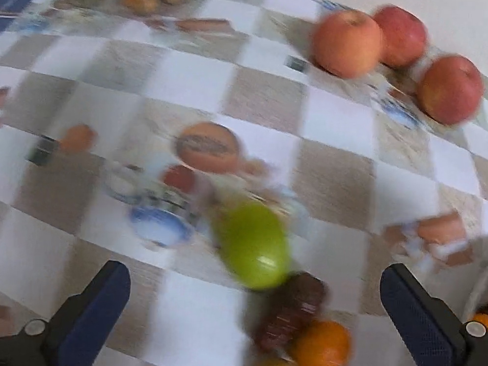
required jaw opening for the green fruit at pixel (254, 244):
3.7 cm
